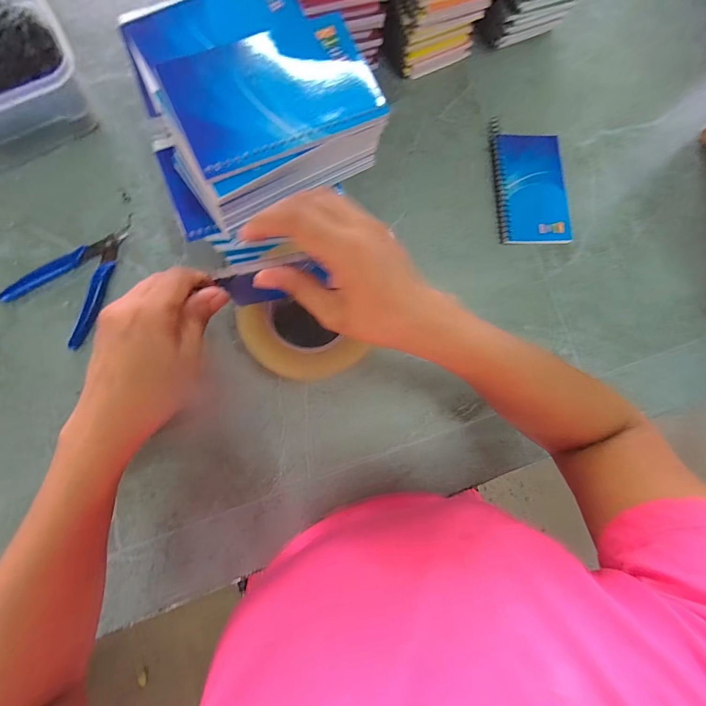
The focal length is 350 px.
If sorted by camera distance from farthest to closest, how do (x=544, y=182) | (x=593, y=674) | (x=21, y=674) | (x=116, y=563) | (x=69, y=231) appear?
(x=544, y=182), (x=69, y=231), (x=116, y=563), (x=21, y=674), (x=593, y=674)

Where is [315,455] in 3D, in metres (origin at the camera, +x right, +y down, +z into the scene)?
(-0.039, 0.106, 0.363)

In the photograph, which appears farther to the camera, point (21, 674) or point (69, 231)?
point (69, 231)

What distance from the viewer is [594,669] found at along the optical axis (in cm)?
14.9

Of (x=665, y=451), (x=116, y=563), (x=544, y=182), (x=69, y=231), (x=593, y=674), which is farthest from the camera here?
(x=544, y=182)

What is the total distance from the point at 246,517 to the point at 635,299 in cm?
49.9

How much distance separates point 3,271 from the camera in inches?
13.86

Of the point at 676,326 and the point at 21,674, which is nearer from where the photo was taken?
the point at 21,674

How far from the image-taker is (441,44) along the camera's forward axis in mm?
407

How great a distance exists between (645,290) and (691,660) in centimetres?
39.6

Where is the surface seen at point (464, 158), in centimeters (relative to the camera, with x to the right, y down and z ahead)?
(13.2, -23.0, 41.8)

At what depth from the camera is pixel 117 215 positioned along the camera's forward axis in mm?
371

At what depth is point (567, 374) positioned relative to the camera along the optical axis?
27.0 cm

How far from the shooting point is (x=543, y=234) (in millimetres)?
411

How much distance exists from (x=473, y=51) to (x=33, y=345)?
602 millimetres

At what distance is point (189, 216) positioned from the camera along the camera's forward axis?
28.1cm

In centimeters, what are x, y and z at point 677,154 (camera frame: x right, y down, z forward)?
(41.3, -25.3, 45.1)

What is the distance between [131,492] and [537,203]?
1.746 ft

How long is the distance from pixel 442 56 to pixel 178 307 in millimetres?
437

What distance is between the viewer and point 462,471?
0.377 metres

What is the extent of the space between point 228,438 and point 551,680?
11.78 inches

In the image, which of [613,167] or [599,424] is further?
[613,167]

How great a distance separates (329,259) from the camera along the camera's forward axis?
182mm
